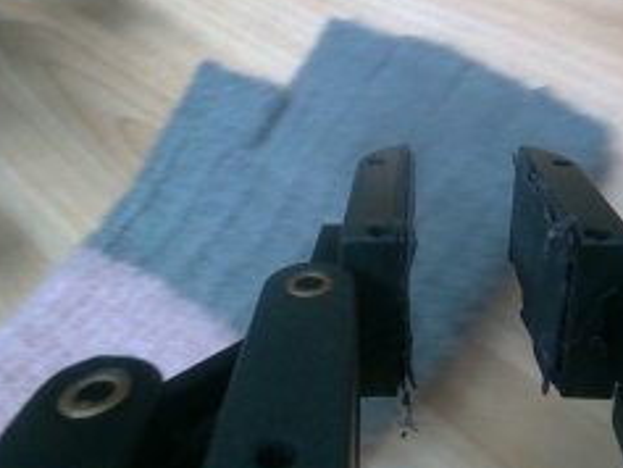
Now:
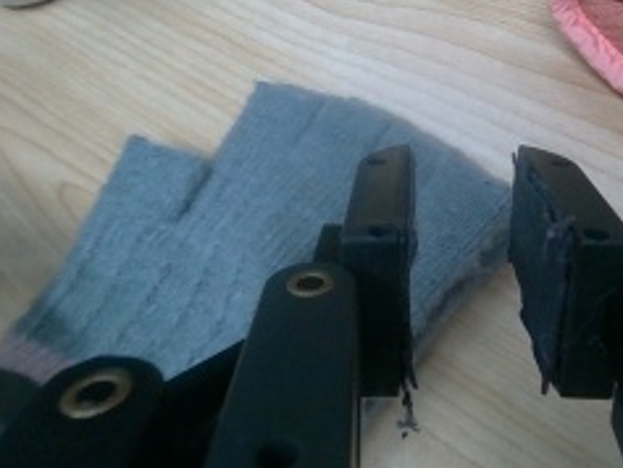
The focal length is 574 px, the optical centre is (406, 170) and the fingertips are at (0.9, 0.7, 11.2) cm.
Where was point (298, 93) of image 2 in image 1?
[373, 31]
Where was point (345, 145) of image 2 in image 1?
[426, 82]
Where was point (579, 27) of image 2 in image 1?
out of view
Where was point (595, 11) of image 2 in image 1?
out of view
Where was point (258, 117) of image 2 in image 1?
[334, 52]
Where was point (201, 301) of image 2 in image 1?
[285, 224]
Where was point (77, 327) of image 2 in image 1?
[153, 245]
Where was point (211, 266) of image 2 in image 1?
[295, 191]
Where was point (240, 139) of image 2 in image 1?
[317, 73]
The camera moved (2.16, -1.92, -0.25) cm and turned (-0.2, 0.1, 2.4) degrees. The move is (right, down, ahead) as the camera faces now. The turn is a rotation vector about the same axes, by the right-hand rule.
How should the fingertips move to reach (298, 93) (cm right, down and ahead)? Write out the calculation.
Match in image 1: (373, 31)
Lens distortion: small
Corrected for the turn = (373, 31) rotated by (0.2, -0.1, -2.4) degrees = (366, 30)
Shift in x = 366 − 298 = 68 px
Pixels from centre = 366 − 406 = -40 px
Depth = (focal length × move right − pixels from centre × move ahead) ÷ shift = (574 × 2.16 − (-40) × (-0.25)) ÷ 68 = (1239.84 − 10) ÷ 68 = 1229.84 ÷ 68 = 18.1 cm
Right of the camera = (x − centre x) × depth ÷ focal length = (298 − 406) × 18.1 ÷ 574 = -3.4 cm
Down from the camera = (y − centre y) × depth ÷ focal length = (93 − 170) × 18.1 ÷ 574 = -2.4 cm
Offset = (right, down, depth) − fingertips = (-3.4, -2.4, 18.1) − (0.9, 0.7, 11.2) = (-4.3, -3.1, 6.9) cm
Between the fingers? no
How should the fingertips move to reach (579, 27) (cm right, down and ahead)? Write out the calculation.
Match in image 1: out of view, so can't triangulate
Estimated depth ≈ 17.4 cm
Right of the camera = (x − centre x) × depth ÷ focal length = (579 − 406) × 17.4 ÷ 574 = 5.2 cm
Down from the camera = (y − centre y) × depth ÷ focal length = (27 − 170) × 17.4 ÷ 574 = -4.3 cm
Offset = (right, down, depth) − fingertips = (5.2, -4.3, 17.4) − (0.9, 0.7, 11.2) = (4.3, -5.0, 6.2) cm
Between the fingers? no
